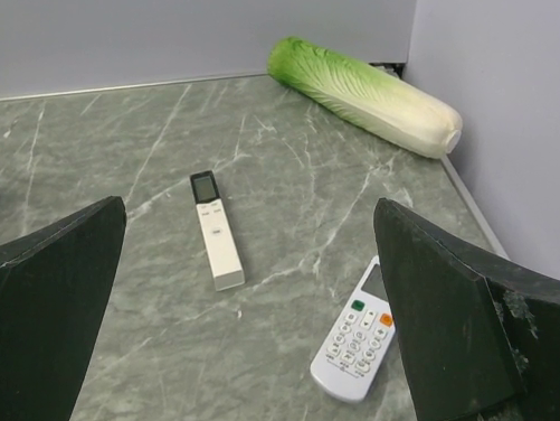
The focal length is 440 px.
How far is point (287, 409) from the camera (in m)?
0.350
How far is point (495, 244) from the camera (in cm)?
45.9
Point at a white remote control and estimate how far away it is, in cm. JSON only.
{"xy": [345, 364], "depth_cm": 34.8}
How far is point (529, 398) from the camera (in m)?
0.066
